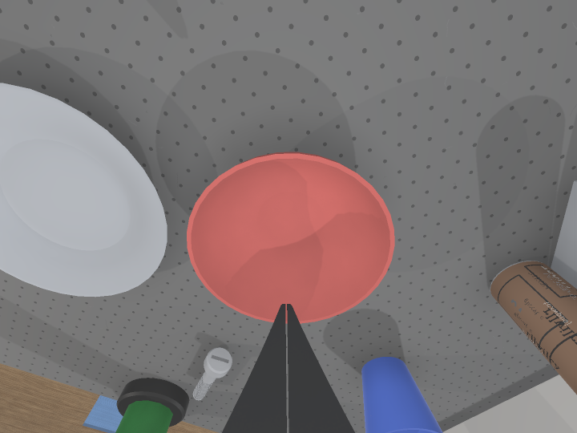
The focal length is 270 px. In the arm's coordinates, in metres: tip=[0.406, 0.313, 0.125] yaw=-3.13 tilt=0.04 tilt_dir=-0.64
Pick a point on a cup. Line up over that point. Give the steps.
Cup: pixel (394, 399)
Spot straight below the gripper: (289, 207)
Gap right in the image ≈ 0.109 m
Gap up in the image ≈ -0.197 m
Image right, in the arm's axes = (cos(yaw), sin(yaw)) = (cos(-3.13), sin(-3.13)) = (-1.000, -0.012)
Image up, in the arm's axes = (-sin(yaw), cos(yaw)) = (0.012, -1.000)
Move = gap right × image right + gap up × image up = 0.109 × (-1.000, -0.012) + (-0.197) × (0.012, -1.000) = (-0.111, 0.196) m
Goal = tip + move = (0.406, 0.313) + (-0.111, 0.196) = (0.295, 0.509) m
Length of the move = √((-0.111)² + 0.196²) = 0.225 m
Lined up already (within 0.02 m)? 0.225 ≥ 0.02, so no
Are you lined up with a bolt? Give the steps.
Bolt: pixel (214, 369)
Spot straight below the gripper: (289, 207)
Gap right in the image ≈ -0.082 m
Gap up in the image ≈ -0.188 m
Image right, in the arm's axes = (cos(yaw), sin(yaw)) = (cos(-3.13), sin(-3.13)) = (-1.000, -0.012)
Image up, in the arm's axes = (-sin(yaw), cos(yaw)) = (0.012, -1.000)
Move = gap right × image right + gap up × image up = -0.082 × (-1.000, -0.012) + (-0.188) × (0.012, -1.000) = (0.080, 0.189) m
Goal = tip + move = (0.406, 0.313) + (0.080, 0.189) = (0.486, 0.502) m
Length of the move = √(0.080² + 0.189²) = 0.205 m
Lined up (within 0.02 m)? 0.205 ≥ 0.02, so no
